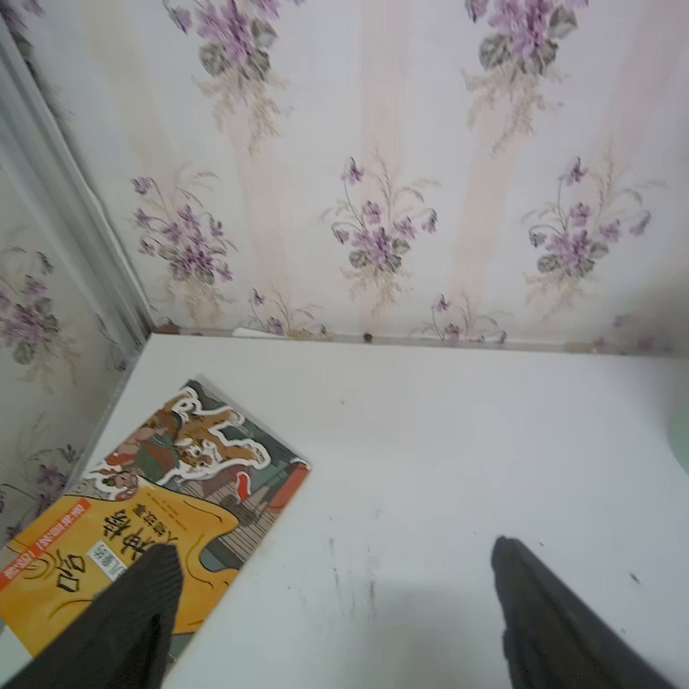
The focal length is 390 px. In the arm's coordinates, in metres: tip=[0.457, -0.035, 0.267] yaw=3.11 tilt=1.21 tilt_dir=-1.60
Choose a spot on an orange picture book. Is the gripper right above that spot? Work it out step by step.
Orange picture book: at (197, 484)
Where the gripper would land: (341, 667)
Error right in the image ≈ -0.136 m
Error up in the image ≈ 0.128 m
Image right, in the arm's axes = (cos(yaw), sin(yaw)) = (cos(3.11), sin(3.11)) = (-1.000, 0.032)
Image up, in the arm's axes = (-sin(yaw), cos(yaw)) = (-0.032, -1.000)
Move = error right × image right + error up × image up = -0.136 × (-1.000, 0.032) + 0.128 × (-0.032, -1.000) = (0.132, -0.132) m
Goal = tip + move = (0.457, -0.035) + (0.132, -0.132) = (0.589, -0.167) m
Distance to move = √(0.132² + (-0.132)²) = 0.187 m
Lined up (within 0.02 m)? 0.187 ≥ 0.02, so no
